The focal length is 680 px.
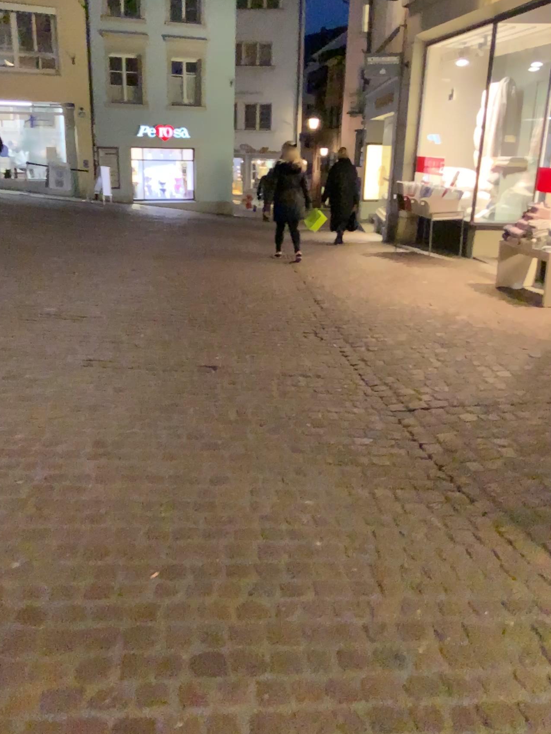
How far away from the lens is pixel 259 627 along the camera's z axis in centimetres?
196

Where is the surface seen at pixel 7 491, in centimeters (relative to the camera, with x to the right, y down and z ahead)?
(-101, 47, 257)

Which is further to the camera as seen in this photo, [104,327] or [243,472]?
[104,327]

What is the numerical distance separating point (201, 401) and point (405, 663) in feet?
6.68

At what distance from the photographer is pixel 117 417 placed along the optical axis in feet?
10.9

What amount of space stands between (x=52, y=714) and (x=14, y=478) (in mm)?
1232

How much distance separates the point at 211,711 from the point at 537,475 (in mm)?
1937

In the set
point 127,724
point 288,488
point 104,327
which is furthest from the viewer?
point 104,327

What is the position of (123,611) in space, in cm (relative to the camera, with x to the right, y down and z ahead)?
(-44, 70, 197)

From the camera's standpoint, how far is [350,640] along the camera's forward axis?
75.8 inches

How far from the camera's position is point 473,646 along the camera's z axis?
1.94 meters

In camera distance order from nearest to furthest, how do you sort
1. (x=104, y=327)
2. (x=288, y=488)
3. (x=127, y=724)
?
(x=127, y=724) → (x=288, y=488) → (x=104, y=327)

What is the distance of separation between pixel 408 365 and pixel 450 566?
2.30 m

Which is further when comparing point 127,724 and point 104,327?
point 104,327

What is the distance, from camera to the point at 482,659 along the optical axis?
189cm

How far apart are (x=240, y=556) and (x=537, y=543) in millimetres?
1085

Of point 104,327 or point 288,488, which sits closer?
point 288,488

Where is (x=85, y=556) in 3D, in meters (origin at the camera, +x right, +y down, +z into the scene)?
(-0.62, 0.61, 2.21)

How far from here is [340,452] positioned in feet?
10.4

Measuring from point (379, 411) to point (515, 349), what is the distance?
1.68 meters

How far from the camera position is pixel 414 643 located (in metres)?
1.93

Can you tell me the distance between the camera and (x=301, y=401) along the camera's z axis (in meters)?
3.78

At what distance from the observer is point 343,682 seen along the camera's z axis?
177 centimetres
